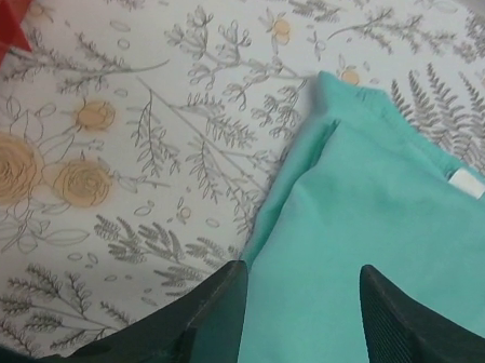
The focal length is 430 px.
Prompt: How far off is the teal cloth @ (x=363, y=193) from the hand's fingertips? Measure in m.
Response: 0.112 m

